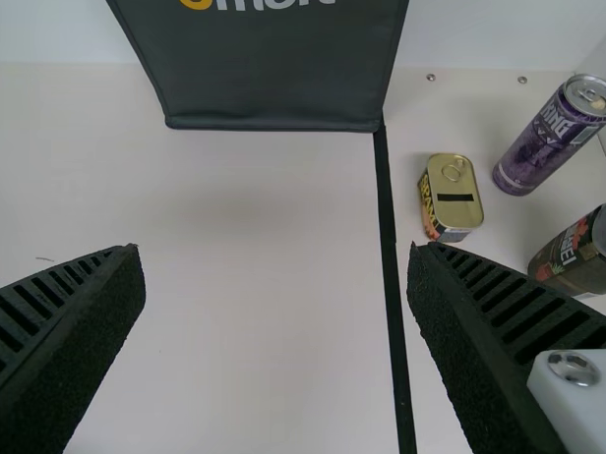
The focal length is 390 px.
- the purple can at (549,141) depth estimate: 0.411 metres
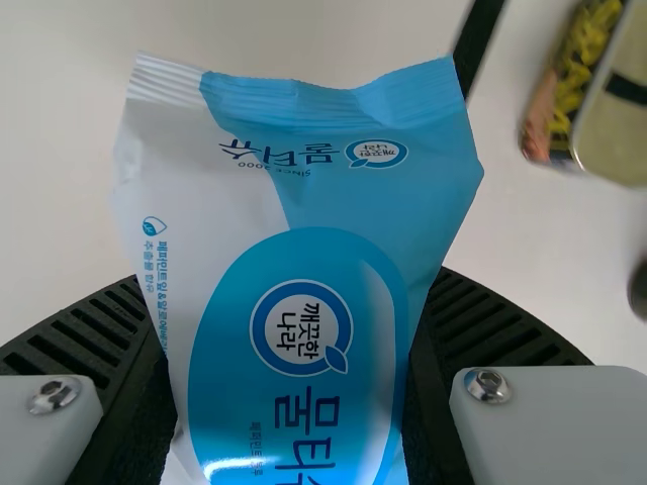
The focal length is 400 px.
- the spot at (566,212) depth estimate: 0.249 metres
